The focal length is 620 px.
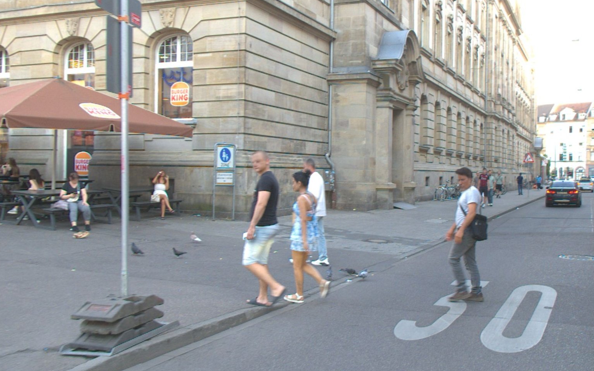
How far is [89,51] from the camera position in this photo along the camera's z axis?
2144 cm

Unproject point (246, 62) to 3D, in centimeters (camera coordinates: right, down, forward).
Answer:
(-145, -343, 1822)

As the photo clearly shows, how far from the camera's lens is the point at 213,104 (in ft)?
61.3

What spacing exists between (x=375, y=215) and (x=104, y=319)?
16623 millimetres

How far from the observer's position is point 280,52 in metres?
20.1

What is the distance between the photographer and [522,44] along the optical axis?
7717 cm

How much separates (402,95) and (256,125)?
9291 mm

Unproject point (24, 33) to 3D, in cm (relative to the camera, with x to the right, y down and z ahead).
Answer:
(-936, -501, 2189)

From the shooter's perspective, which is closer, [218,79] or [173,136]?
[173,136]

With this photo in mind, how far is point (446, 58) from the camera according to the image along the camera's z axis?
128 feet

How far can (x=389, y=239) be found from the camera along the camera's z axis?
15112 millimetres

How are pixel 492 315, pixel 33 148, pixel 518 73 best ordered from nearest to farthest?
pixel 492 315 < pixel 33 148 < pixel 518 73

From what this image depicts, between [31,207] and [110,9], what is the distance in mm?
10269

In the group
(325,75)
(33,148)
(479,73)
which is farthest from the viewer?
(479,73)

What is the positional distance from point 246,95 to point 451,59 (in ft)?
84.6

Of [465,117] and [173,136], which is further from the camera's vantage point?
[465,117]

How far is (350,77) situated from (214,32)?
6.45 m

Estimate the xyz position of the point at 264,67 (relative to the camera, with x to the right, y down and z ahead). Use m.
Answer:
(-0.99, -3.45, 19.14)

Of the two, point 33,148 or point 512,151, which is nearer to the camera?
point 33,148

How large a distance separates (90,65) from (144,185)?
16.5 ft

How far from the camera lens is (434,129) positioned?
124ft

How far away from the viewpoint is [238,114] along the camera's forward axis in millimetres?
18311

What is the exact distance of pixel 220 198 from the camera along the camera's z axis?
59.9 feet
